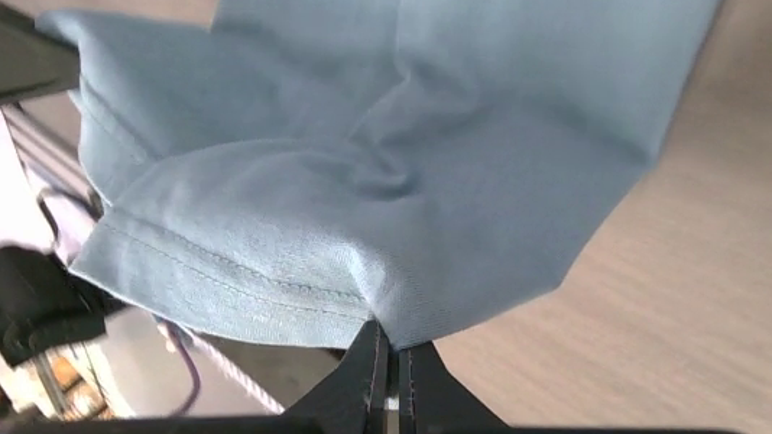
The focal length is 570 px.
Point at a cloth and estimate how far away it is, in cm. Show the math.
Pixel: (415, 106)
Endpoints: (83, 132), (665, 132)
Size in the image = 665 - 83 = 582 px
Actual size ≈ 21.9 cm
Depth = focal length × actual size / size in the image = 570 × 21.9 / 582 = 21.4 cm
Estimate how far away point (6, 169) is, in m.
0.685
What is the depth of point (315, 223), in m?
0.155
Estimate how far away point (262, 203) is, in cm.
16.7
